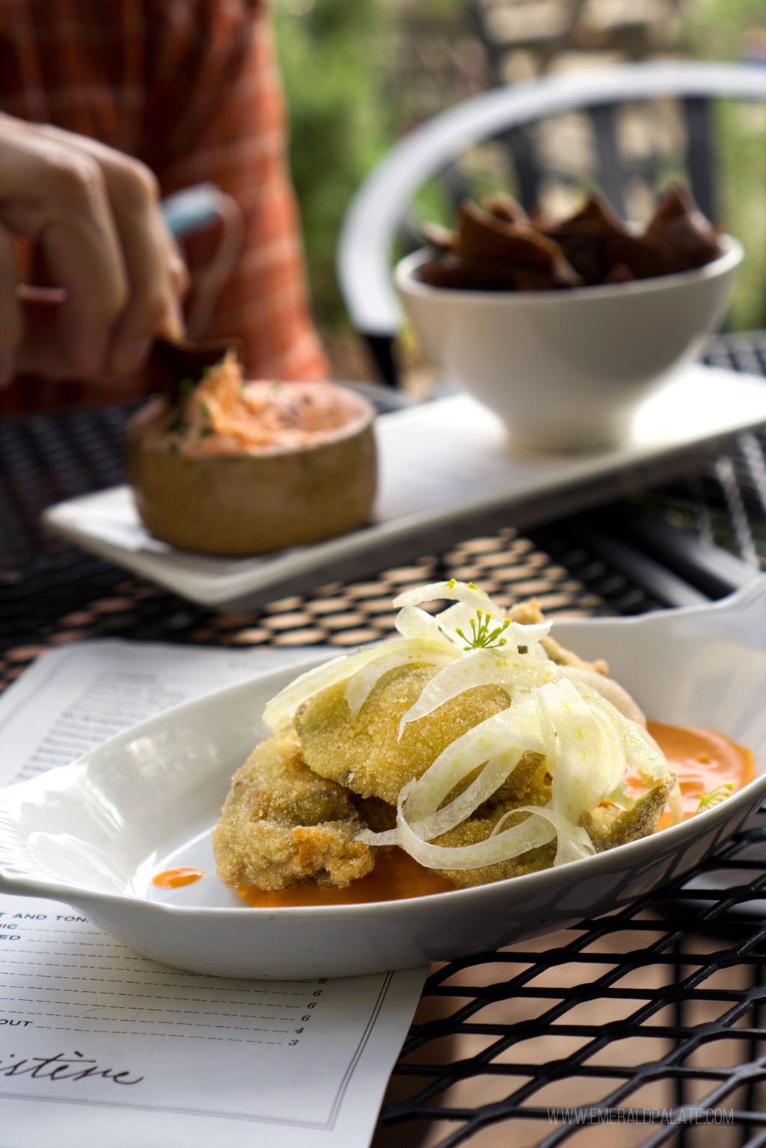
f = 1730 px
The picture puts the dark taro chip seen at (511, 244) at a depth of 629 mm.
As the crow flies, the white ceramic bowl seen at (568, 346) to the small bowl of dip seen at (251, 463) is 130 mm.
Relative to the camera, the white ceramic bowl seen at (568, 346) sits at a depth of 629 mm.
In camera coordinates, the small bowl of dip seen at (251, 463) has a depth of 580 mm.
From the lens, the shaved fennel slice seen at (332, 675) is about 422 mm away.
